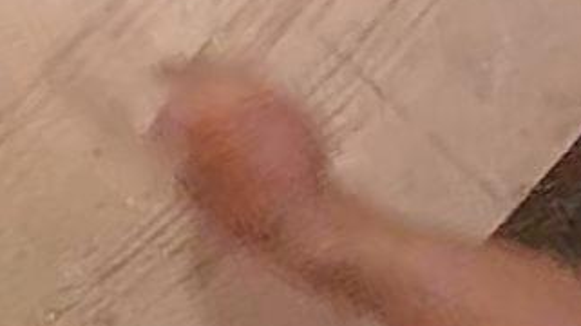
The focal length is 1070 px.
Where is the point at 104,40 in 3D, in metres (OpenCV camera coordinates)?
(-0.124, -0.081, 0.704)

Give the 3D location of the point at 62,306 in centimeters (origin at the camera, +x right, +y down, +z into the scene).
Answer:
(-14.5, 9.1, 66.9)

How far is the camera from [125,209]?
682 millimetres

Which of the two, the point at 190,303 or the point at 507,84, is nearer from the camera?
the point at 190,303

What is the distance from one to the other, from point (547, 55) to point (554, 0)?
4.2 cm

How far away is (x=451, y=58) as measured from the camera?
2.493 feet

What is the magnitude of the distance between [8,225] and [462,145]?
311mm

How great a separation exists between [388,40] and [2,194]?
0.284 meters

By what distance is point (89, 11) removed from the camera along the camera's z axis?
710 millimetres

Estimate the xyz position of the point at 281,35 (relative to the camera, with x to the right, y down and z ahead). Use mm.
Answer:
(-7, -88, 738)

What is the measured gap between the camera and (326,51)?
745mm

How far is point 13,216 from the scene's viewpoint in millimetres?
678

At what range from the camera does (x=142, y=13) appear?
704 millimetres

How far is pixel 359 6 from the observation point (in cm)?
75.4

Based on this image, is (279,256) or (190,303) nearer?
(279,256)

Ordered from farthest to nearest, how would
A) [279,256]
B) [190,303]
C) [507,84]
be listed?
[507,84] → [190,303] → [279,256]

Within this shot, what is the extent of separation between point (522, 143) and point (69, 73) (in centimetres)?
31.1

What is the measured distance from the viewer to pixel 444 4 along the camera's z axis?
30.11 inches

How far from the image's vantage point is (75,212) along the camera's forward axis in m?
0.681

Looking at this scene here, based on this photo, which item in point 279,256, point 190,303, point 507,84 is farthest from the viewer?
point 507,84

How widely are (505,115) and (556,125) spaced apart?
35mm

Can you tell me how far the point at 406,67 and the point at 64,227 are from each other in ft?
0.852
